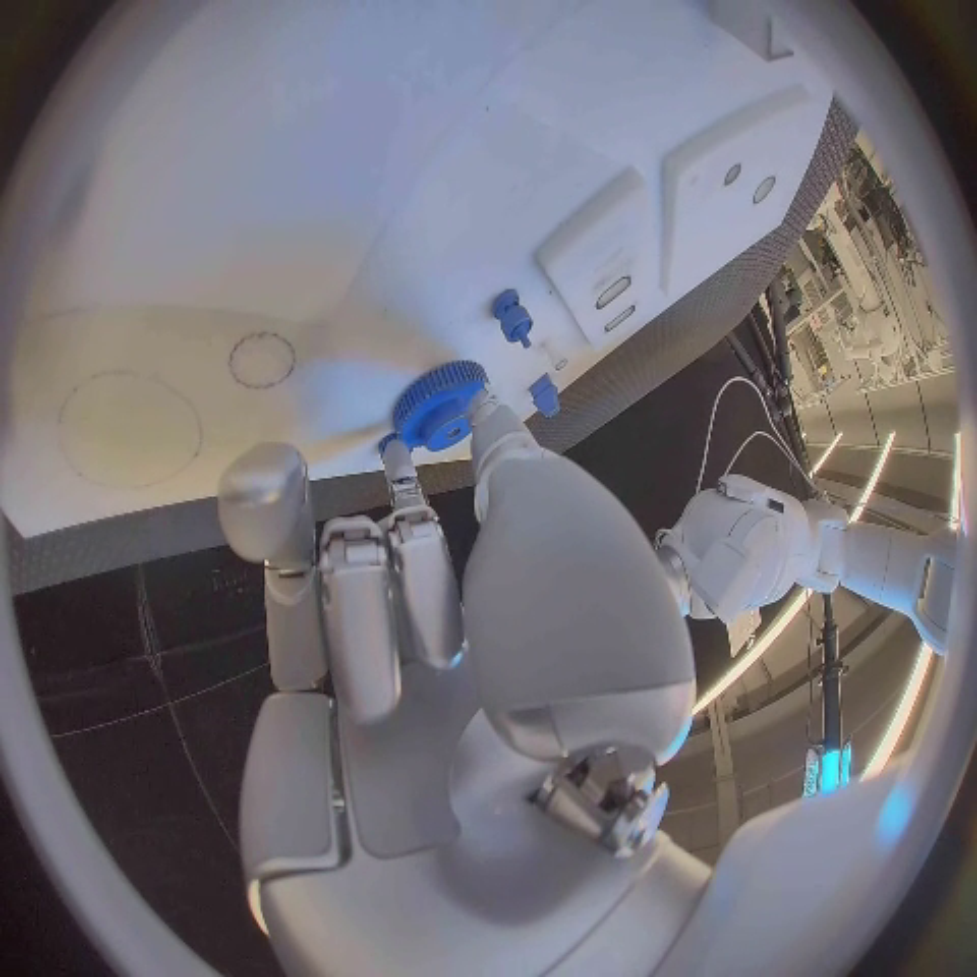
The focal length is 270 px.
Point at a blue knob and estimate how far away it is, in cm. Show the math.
Location: (513, 320)
Opposite edges: (501, 295), (528, 345)
Apparent span = √((528 − 501)² + (345 − 295)²) = 57 px
Actual span ≈ 2.2 cm
Distance from the camera = focal length × actual span ÷ apparent span = 270 × 2.2 ÷ 57 = 10.4 cm
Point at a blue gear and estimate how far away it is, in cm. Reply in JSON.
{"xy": [432, 412], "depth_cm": 14.3}
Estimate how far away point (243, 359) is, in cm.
6.6
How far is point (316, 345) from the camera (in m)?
0.082
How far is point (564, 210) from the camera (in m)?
0.080
